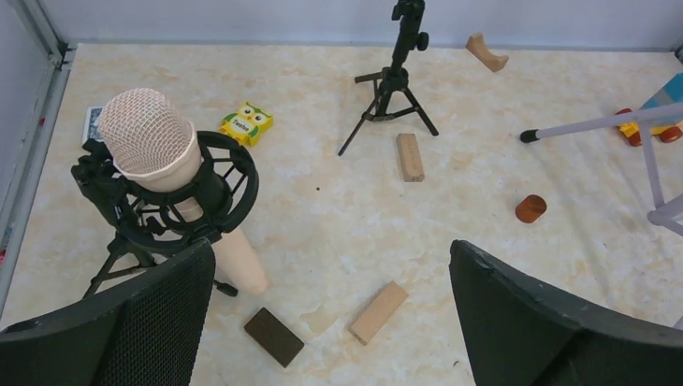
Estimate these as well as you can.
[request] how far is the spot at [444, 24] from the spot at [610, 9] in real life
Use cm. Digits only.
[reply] 31.5
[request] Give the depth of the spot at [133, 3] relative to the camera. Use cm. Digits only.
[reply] 60.4
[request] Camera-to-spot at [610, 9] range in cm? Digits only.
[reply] 75.0
